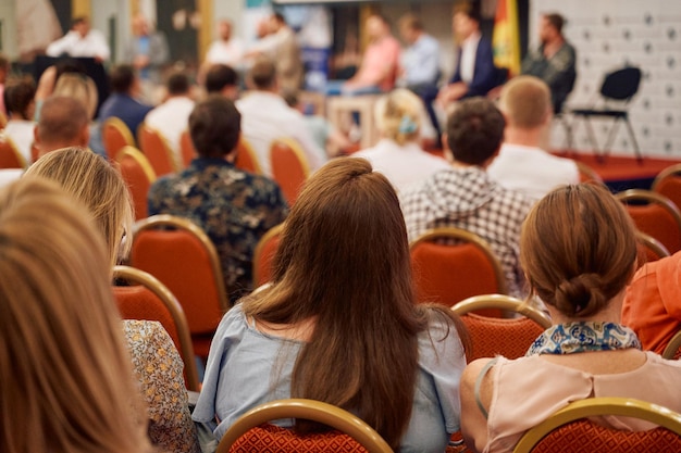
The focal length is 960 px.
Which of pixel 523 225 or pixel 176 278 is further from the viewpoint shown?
pixel 176 278

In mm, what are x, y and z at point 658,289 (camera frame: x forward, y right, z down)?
(2330, 772, 153)

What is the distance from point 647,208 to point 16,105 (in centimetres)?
336

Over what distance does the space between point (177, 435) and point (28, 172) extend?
2.13 feet

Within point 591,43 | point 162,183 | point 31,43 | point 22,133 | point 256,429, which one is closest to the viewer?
point 256,429

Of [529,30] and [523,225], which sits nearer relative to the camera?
[523,225]

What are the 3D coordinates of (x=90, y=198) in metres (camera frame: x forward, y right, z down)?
(1.96, -0.51, -0.06)

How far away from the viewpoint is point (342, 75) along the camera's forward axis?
13133 millimetres

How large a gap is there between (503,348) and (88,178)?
1005mm

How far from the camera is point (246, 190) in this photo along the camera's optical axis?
3.79m

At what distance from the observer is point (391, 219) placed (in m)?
1.78

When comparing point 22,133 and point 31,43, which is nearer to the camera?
point 22,133

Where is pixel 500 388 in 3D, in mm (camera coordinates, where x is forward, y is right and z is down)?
(1721, 288, 290)

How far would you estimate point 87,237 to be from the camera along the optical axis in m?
0.99

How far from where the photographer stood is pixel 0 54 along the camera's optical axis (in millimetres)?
7574

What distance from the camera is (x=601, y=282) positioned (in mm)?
1714

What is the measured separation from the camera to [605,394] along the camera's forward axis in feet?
5.47

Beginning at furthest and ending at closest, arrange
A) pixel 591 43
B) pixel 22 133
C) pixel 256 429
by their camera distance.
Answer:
1. pixel 591 43
2. pixel 22 133
3. pixel 256 429

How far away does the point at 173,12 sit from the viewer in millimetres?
15547

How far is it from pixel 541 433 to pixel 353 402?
0.35 m

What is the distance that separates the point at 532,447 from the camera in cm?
152

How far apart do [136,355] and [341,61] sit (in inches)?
463

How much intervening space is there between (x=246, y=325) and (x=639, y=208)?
2239 mm
